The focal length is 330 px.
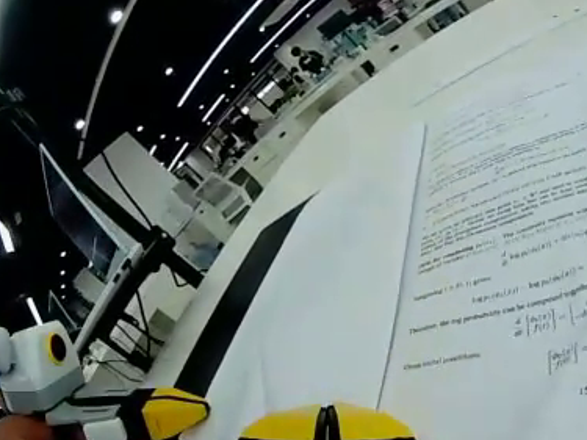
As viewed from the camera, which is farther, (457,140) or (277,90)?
(277,90)

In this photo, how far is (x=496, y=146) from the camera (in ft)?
0.543

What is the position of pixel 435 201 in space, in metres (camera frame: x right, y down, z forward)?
(0.080, -0.012, 0.177)

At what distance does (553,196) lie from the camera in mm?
106

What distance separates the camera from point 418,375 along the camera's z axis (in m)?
0.101

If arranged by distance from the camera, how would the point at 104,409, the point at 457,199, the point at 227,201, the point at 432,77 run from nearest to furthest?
the point at 457,199
the point at 104,409
the point at 432,77
the point at 227,201

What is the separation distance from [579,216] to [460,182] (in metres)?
0.084

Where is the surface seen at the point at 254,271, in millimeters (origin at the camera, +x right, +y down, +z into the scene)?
(-45, 59, 378)

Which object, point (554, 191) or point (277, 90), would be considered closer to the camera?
point (554, 191)

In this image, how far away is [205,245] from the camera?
4.237m

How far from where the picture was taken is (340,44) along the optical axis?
15.546 feet

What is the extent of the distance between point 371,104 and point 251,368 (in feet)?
1.803

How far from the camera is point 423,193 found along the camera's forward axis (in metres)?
0.195

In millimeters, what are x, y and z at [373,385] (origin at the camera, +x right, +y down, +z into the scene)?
(30, 64, 114)

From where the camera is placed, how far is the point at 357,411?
9.6cm

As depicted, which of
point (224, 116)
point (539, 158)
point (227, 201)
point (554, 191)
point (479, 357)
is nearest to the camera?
point (479, 357)

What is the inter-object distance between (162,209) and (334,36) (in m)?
3.775

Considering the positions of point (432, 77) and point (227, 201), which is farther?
point (227, 201)

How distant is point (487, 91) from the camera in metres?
0.229

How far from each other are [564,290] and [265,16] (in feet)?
20.900

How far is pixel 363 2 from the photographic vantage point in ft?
13.297

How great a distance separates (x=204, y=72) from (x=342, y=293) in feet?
19.098

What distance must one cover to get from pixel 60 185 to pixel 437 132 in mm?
556
